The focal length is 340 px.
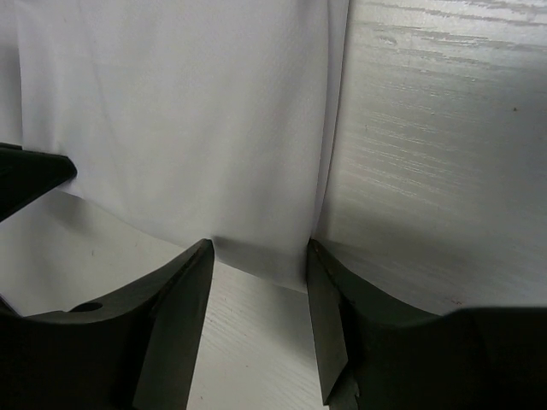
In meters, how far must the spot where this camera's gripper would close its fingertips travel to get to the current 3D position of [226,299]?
0.06

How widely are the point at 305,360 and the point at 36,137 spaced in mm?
259

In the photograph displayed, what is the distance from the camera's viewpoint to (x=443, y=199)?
0.11m

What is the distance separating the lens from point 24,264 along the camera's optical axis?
15.15 inches

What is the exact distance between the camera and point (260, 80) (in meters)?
0.13

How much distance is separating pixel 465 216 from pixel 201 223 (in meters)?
0.12

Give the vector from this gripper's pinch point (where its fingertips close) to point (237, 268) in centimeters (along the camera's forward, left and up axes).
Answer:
(3.2, 1.4, -1.5)

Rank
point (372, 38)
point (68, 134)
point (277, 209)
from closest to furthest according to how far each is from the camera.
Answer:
point (372, 38) → point (277, 209) → point (68, 134)

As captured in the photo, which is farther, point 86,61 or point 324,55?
point 86,61

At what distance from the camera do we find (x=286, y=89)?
12.9 cm

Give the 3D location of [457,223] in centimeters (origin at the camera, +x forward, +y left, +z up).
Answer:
(11.3, -6.2, -0.4)

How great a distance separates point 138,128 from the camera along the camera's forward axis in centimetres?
18.8

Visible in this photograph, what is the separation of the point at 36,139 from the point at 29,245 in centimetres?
15.4

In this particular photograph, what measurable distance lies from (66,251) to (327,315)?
295 mm

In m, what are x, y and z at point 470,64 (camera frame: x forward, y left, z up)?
(0.097, -0.058, 0.043)

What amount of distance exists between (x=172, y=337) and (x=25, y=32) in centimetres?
25.1

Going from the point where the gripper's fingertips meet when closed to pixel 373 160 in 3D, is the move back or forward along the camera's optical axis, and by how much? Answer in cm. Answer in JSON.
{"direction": "back", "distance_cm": 2.7}

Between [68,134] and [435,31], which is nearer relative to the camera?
[435,31]

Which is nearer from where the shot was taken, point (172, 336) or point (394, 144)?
point (172, 336)

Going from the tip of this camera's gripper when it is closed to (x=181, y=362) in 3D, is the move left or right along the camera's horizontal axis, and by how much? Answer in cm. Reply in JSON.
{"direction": "left", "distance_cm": 2.1}

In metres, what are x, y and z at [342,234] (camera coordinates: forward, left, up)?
(0.139, -0.028, -0.010)

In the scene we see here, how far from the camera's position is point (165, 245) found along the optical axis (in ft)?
0.69

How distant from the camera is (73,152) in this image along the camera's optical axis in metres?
0.24

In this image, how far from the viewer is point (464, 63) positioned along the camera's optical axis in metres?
0.10

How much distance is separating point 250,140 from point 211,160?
2.7 centimetres

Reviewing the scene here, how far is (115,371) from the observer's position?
0.06 m

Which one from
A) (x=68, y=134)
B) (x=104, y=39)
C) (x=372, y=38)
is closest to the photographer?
(x=372, y=38)
